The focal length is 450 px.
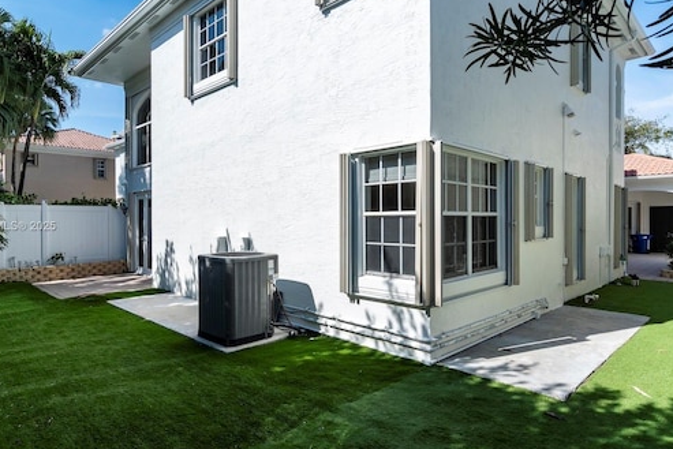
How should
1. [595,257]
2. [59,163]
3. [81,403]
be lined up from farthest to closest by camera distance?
1. [59,163]
2. [595,257]
3. [81,403]

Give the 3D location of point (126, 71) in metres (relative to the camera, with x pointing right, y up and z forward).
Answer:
(-6.35, 4.60, 13.37)

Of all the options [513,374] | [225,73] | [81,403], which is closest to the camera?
[81,403]

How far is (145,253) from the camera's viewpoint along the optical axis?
13043mm

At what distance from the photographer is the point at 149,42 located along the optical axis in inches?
455

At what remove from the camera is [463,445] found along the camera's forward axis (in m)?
3.58

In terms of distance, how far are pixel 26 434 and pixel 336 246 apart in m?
4.17

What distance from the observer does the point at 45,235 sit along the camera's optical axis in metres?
12.5

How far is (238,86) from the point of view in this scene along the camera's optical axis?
27.8 feet

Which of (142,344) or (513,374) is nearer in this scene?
(513,374)

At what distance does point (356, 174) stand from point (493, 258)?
8.41 feet

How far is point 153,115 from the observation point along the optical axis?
1121 cm

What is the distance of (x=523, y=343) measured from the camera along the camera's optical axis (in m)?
6.46

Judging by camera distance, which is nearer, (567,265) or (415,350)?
(415,350)

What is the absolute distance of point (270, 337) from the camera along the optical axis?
6.66 meters

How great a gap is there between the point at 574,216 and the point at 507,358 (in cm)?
546

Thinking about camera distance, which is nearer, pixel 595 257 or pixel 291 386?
pixel 291 386

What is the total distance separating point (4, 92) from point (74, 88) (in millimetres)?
6823

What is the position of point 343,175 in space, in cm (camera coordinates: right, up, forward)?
(9, 68, 628)

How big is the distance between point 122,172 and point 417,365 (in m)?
12.8

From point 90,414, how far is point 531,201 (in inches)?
272

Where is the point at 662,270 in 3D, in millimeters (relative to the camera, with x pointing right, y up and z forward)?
(9910, -1419, 14163)

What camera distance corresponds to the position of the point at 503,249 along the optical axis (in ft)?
23.2
